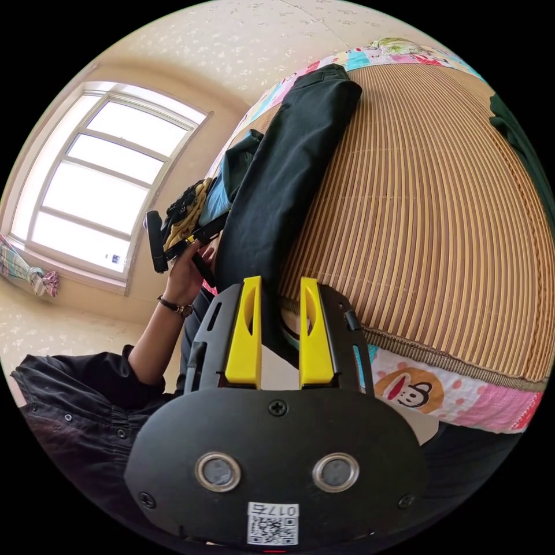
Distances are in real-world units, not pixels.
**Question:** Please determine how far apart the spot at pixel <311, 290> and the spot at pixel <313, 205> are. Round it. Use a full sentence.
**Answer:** Measured in 3D, the distance from the spot at pixel <311, 290> to the spot at pixel <313, 205> is 0.14 meters.

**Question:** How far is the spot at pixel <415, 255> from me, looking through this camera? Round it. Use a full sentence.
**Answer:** The spot at pixel <415, 255> is at a depth of 0.10 meters.

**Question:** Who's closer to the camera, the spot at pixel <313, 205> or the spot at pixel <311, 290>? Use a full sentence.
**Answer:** Comparing the spot at pixel <313, 205> and the spot at pixel <311, 290>, the smaller distance from the camera belongs to the spot at pixel <311, 290>.

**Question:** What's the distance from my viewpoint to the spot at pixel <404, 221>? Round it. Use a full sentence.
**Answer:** From the lens, the spot at pixel <404, 221> is about 0.11 meters away.

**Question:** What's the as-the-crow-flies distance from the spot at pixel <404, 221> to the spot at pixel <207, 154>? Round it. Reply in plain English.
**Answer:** Straight-line distance, the spot at pixel <404, 221> to the spot at pixel <207, 154>: 1.59 meters.

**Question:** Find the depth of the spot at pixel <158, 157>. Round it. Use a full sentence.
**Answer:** The spot at pixel <158, 157> sits 0.94 meters from the camera.

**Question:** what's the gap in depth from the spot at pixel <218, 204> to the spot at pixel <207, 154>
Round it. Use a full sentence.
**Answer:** The difference in camera distance, the spot at pixel <207, 154> minus the spot at pixel <218, 204>, is 0.65 meters.

